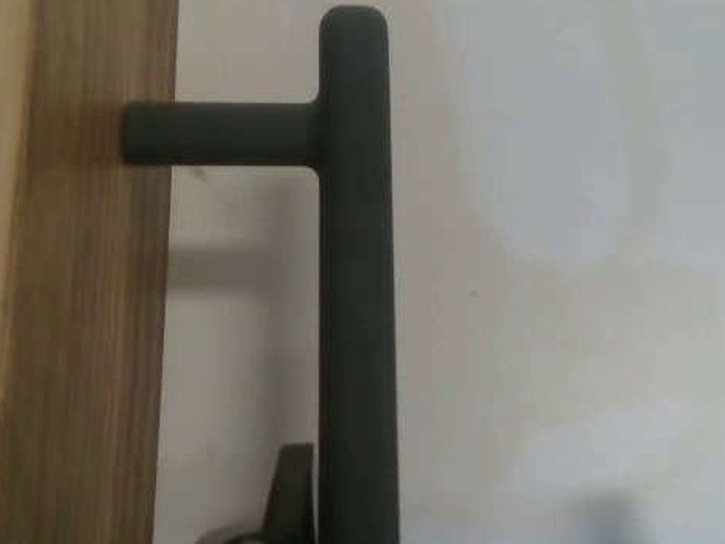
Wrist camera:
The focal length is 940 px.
I'd like to know which is nearer the camera: the spot at <522, 108> or the spot at <255, 118>.
Answer: The spot at <255, 118>.
I'd like to know which is nearer the camera: the spot at <616, 7> or the spot at <296, 418>.
Answer: The spot at <296, 418>.
What's the camera depth reading for the spot at <433, 214>?
Answer: About 26.2 centimeters.
The spot at <458, 229> is how far from the camera?
Answer: About 26.1 centimeters.
